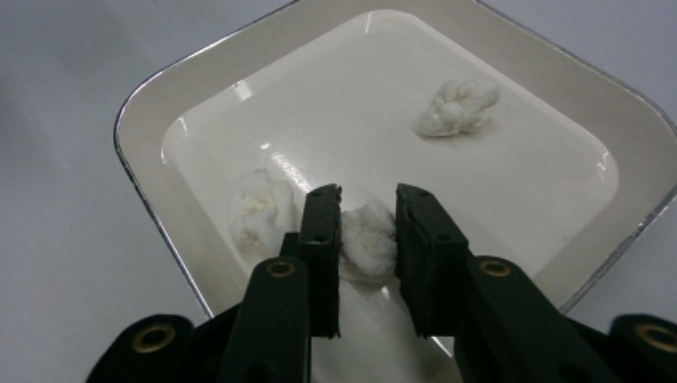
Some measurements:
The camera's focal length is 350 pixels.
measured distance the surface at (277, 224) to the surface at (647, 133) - 0.123 meters
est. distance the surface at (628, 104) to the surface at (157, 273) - 0.168 meters
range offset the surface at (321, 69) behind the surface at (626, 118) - 0.038 meters
